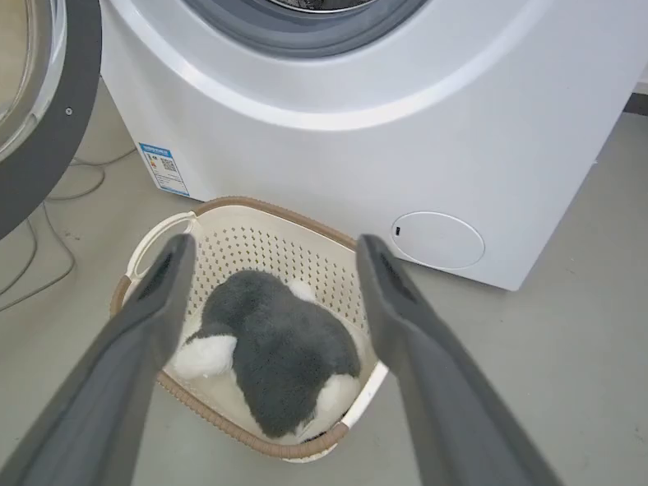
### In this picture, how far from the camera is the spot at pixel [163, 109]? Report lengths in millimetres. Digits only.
548

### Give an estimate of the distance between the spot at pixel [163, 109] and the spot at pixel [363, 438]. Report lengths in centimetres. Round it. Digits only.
50

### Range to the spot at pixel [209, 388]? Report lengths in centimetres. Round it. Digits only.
46

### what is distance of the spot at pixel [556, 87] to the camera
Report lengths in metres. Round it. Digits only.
0.35

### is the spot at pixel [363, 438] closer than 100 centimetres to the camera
yes

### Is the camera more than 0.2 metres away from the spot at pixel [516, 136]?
yes

